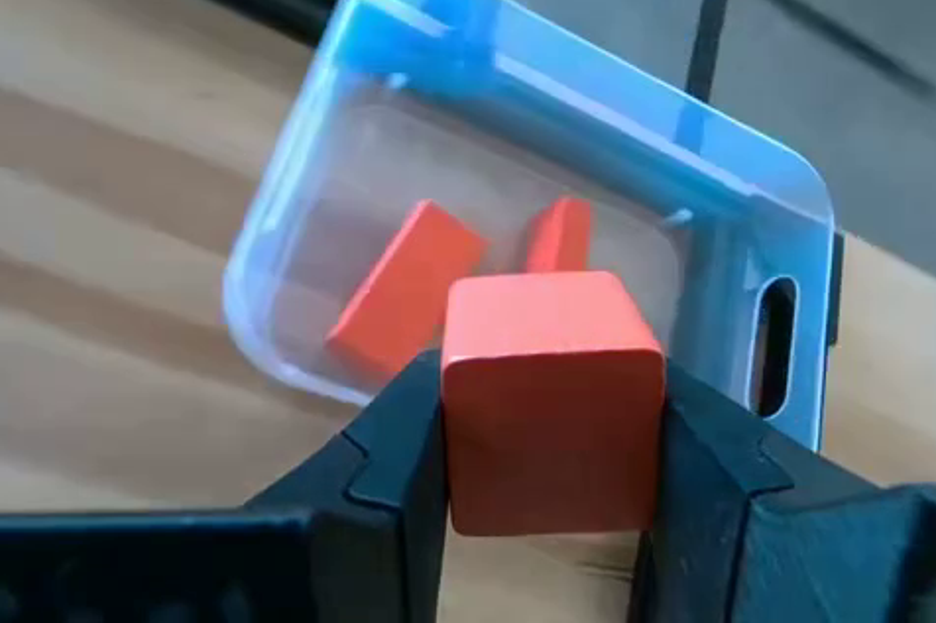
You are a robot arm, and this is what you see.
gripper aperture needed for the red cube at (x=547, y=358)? About 2.9 centimeters.
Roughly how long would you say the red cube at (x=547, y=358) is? It's 4.1 centimeters long.
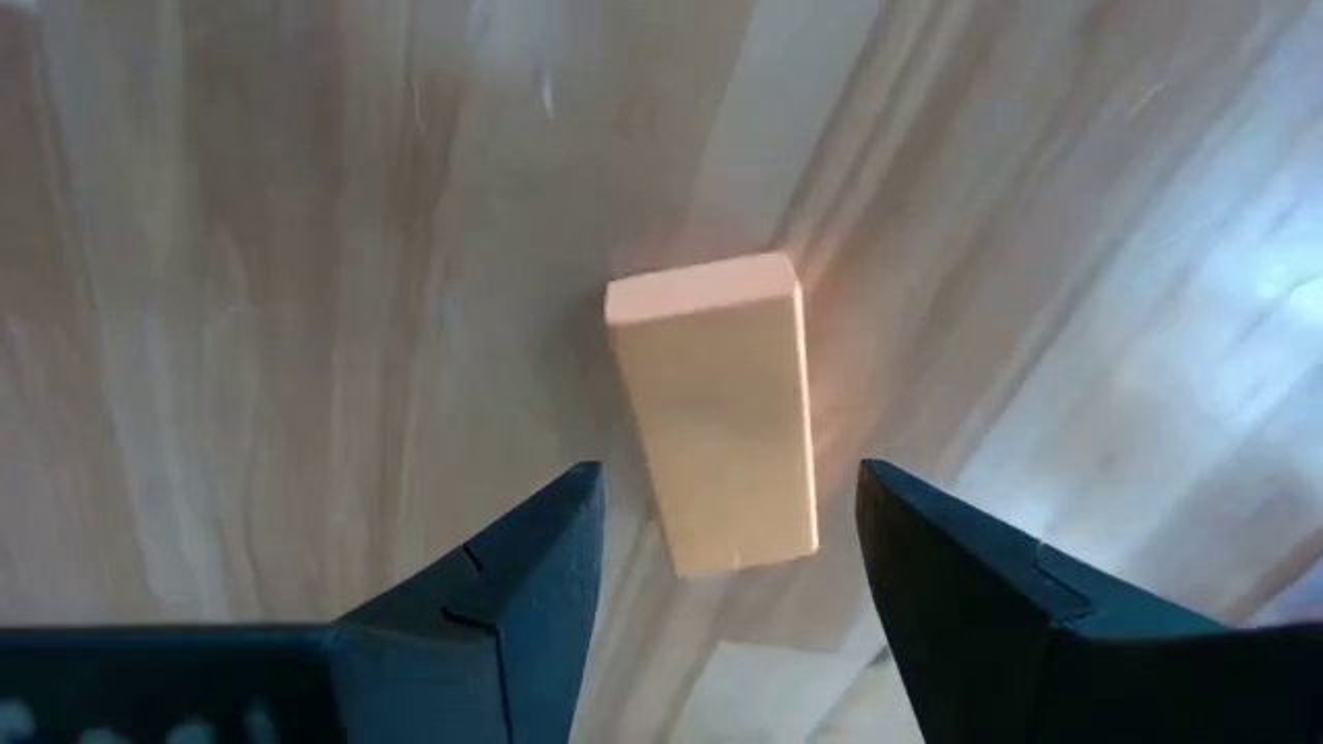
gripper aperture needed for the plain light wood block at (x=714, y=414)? About 3.0 centimeters.
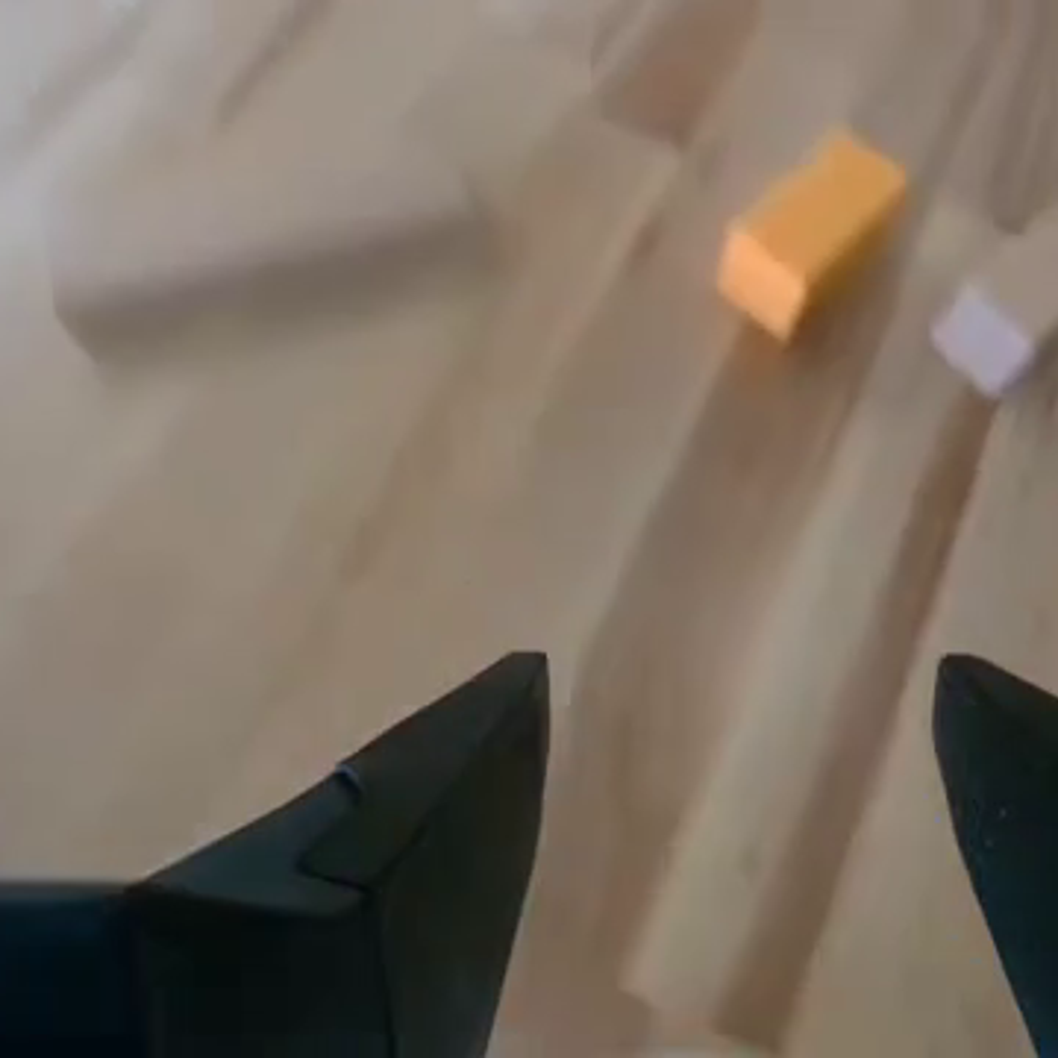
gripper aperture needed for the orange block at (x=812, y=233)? About 3.5 centimeters.
